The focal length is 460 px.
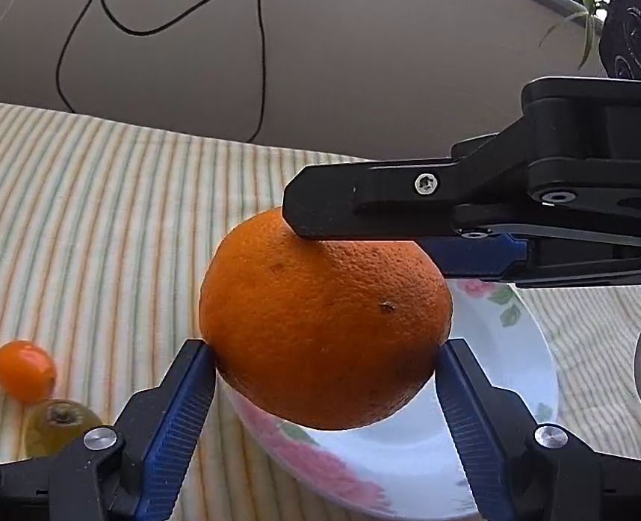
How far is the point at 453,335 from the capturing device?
246 mm

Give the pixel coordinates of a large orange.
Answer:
(326, 330)

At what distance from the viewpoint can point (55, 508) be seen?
0.180 ft

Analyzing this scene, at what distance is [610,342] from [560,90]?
321 mm

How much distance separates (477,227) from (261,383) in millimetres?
64

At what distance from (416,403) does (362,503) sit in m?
0.08

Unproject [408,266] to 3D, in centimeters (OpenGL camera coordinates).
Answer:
(2.3, -0.2, -11.7)

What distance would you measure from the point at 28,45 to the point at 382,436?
0.50m

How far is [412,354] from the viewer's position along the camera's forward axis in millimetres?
112

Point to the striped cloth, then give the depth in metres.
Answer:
[35,195], 0.222 metres

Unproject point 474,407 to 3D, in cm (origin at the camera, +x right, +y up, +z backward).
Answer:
(3.2, -3.1, -8.9)

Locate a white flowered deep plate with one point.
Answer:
(513,383)

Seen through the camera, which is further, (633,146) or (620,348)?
(620,348)

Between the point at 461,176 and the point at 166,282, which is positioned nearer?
the point at 461,176

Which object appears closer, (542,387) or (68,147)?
(542,387)

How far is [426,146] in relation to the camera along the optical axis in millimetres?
577

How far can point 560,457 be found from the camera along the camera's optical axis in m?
0.07

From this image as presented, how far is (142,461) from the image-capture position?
7.1 centimetres

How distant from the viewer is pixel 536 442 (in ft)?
0.24

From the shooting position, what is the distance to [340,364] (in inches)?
4.16

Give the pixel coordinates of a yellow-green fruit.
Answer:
(58, 424)
